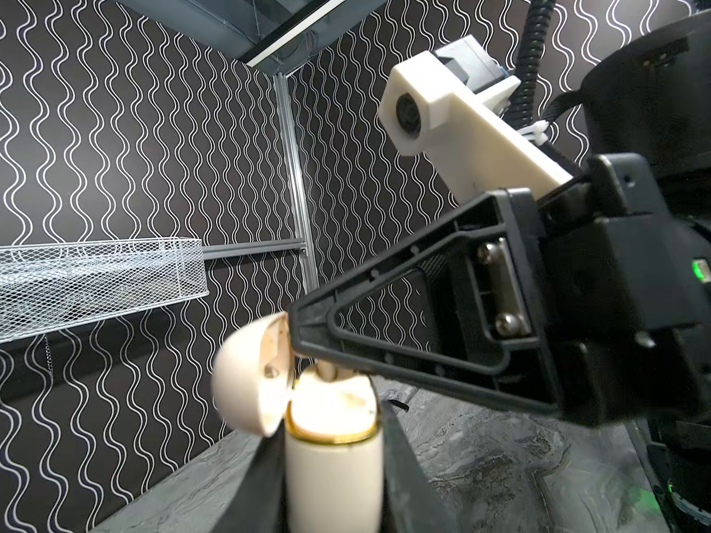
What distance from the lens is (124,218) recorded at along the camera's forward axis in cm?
58.4

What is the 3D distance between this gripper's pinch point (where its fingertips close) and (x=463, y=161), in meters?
0.111

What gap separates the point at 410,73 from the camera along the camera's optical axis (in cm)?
12.2

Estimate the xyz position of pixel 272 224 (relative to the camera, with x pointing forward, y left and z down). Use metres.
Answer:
(0.945, 0.272, -0.130)

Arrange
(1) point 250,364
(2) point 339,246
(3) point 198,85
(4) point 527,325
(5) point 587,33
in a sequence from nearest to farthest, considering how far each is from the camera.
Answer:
(1) point 250,364, (4) point 527,325, (5) point 587,33, (3) point 198,85, (2) point 339,246

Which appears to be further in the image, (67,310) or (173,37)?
(173,37)

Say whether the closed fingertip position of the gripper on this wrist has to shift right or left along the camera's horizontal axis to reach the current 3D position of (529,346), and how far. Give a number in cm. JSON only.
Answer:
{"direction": "right", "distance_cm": 5.4}

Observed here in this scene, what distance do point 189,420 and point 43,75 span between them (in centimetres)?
69.1

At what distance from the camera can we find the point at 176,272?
0.532 meters

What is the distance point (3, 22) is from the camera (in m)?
0.450

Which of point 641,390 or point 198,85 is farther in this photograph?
point 198,85

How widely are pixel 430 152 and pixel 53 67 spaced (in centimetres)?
75.2

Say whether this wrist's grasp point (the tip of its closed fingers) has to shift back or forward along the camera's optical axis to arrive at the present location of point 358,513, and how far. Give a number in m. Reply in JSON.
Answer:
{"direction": "back", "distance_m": 0.037}

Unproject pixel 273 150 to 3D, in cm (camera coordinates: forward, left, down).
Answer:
(97.8, 28.1, -37.0)

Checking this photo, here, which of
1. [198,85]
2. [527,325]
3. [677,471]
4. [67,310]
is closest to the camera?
[527,325]

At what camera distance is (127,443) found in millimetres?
555

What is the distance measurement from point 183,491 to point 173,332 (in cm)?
68.8

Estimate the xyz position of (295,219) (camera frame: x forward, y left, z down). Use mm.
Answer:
(1031, 213, -158)

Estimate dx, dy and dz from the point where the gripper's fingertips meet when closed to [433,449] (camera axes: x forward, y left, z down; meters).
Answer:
(0.444, -0.139, 0.250)

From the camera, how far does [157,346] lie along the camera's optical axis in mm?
619

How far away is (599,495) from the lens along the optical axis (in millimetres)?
414

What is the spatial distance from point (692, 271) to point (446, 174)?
8.9 cm

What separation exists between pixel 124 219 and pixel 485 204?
71.5cm

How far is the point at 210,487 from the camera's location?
0.519m

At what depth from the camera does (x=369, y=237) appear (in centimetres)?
91.0

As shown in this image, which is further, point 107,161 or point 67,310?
point 107,161

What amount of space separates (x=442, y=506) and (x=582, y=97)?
0.617ft
